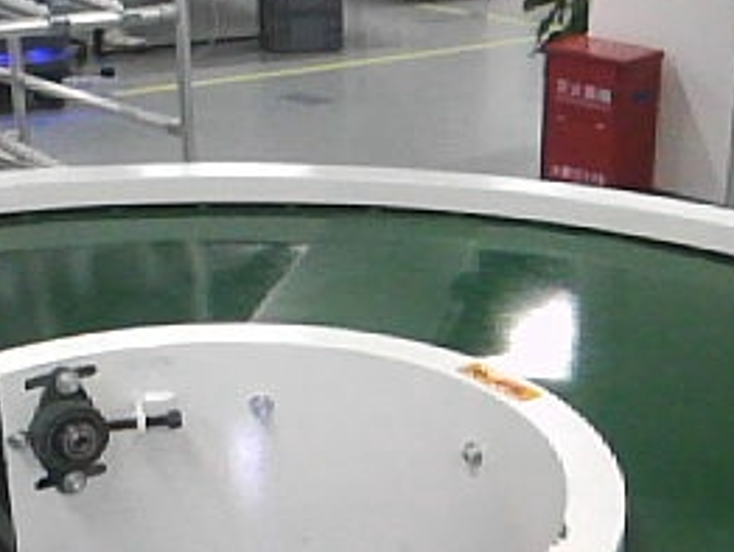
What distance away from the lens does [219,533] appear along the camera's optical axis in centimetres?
119.0

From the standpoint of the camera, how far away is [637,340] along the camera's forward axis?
1245 millimetres

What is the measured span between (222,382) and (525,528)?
305 millimetres

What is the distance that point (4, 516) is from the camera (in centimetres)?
112.9

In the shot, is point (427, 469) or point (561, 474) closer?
point (561, 474)

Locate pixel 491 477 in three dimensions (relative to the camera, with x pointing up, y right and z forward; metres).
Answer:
(-0.155, 0.095, 1.049)

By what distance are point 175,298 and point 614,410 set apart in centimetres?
47.0

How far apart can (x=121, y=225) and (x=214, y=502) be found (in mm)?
483

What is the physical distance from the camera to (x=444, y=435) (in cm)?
109.3

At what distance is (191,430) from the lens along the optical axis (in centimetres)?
116.5

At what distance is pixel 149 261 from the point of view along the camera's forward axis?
1.457 meters

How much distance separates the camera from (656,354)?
1216 millimetres

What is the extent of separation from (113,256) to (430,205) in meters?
0.373

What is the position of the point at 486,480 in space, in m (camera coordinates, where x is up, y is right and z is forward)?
(-0.158, 0.091, 1.057)

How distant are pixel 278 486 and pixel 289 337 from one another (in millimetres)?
128

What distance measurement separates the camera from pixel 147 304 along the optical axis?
1.345 metres

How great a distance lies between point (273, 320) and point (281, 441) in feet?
0.551

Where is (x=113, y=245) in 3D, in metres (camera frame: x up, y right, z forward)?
(0.031, -0.266, 1.504)

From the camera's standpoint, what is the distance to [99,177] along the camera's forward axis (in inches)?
64.45
